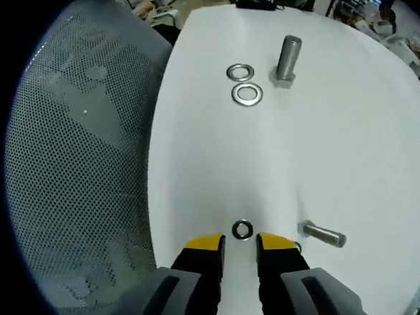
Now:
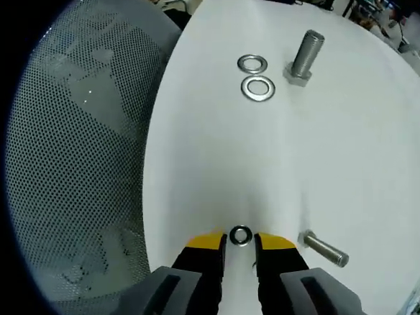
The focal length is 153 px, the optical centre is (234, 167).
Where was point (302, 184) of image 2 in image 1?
[295, 177]
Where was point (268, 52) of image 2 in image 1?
[254, 59]
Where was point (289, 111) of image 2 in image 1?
[277, 112]
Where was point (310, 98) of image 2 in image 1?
[296, 97]
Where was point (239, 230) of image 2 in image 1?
[240, 225]
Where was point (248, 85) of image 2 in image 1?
[238, 92]
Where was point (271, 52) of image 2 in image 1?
[257, 60]
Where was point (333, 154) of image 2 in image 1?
[323, 147]
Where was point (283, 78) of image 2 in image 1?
[270, 82]
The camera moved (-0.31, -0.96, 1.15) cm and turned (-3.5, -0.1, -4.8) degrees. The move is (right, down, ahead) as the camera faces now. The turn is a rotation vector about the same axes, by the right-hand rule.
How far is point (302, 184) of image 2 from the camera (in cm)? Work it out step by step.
Match in image 1: (295, 177)
Lens distortion: too large to triangulate
Estimated depth ~ 13.3 cm
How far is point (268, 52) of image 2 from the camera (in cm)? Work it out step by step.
Match in image 1: (254, 59)
Lens distortion: too large to triangulate
Estimated depth ~ 16.1 cm
